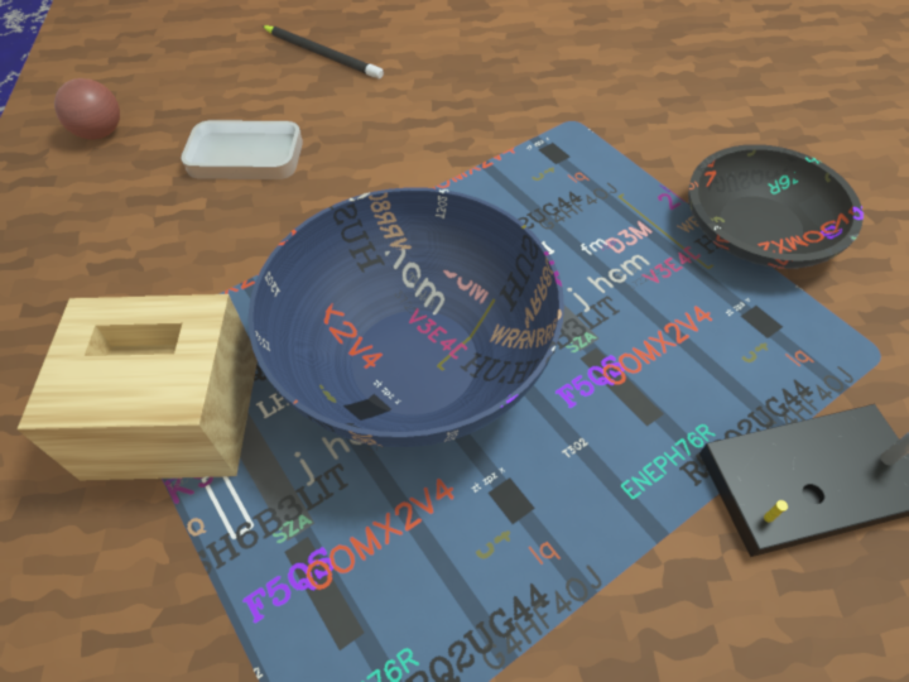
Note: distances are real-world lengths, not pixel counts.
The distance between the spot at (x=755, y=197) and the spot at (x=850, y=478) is 19.3cm.
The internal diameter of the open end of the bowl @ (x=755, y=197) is 8.8cm.
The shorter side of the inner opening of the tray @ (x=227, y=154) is 4.2cm.
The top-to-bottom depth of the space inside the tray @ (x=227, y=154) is 0.8cm.
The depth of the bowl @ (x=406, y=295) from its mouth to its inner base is 5.5cm.
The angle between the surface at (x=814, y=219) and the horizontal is 30 degrees.
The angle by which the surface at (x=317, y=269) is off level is 59 degrees.
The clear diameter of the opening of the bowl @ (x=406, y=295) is 14.2cm.
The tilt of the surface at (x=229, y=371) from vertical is 0 degrees.
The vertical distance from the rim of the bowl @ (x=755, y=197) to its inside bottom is 2.1cm.
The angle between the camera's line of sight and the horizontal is 55 degrees.
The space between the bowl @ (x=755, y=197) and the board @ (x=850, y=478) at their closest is 8.4cm.
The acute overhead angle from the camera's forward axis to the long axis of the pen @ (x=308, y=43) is 54 degrees.
